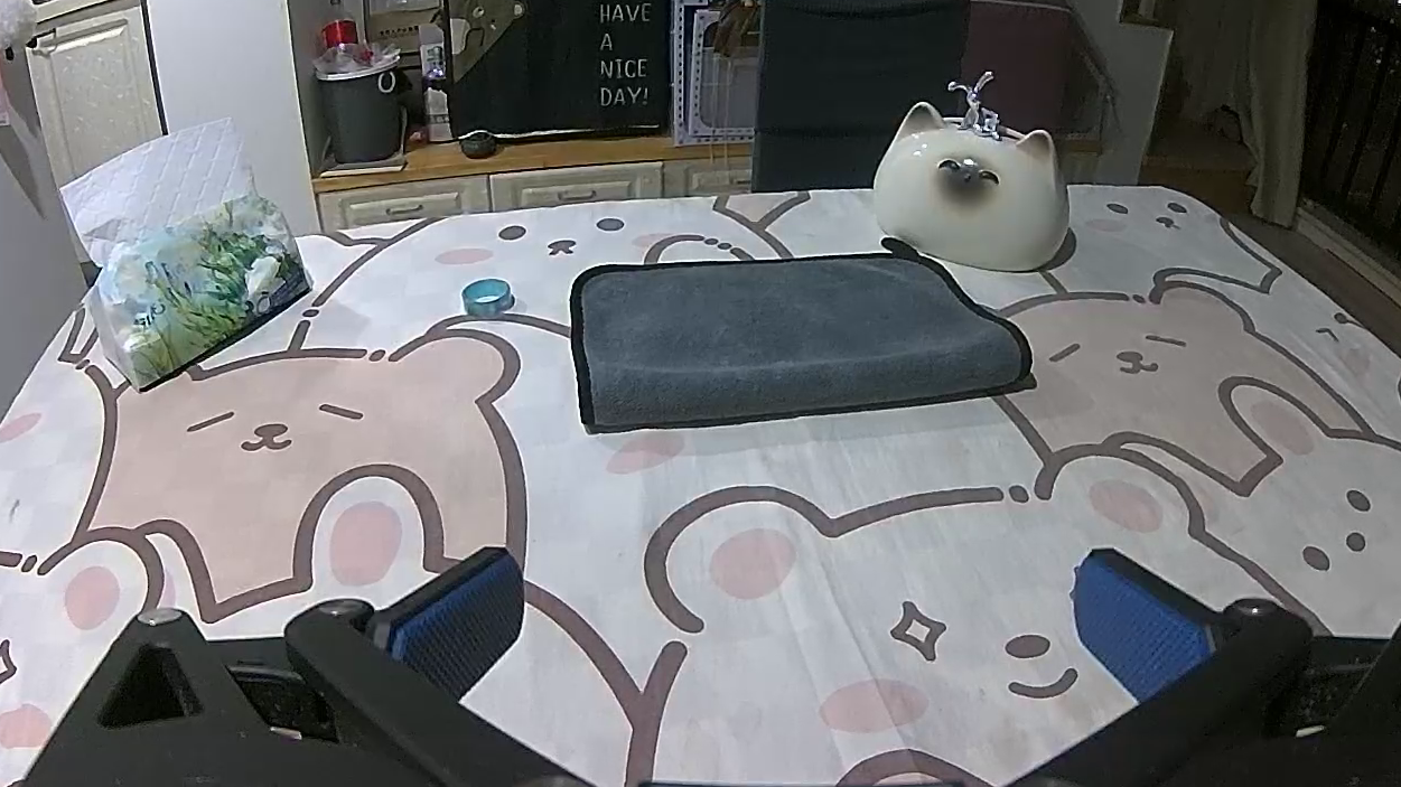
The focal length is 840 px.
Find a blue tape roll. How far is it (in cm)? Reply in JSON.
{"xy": [486, 299], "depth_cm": 60.6}
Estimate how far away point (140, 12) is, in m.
1.56
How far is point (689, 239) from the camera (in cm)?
72.1
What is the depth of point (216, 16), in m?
1.64
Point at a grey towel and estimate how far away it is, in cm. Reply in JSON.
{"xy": [673, 345], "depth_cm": 55.9}
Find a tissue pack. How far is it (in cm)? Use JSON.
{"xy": [213, 274], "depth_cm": 52.7}
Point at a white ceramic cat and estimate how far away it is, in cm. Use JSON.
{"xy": [971, 194], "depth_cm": 68.3}
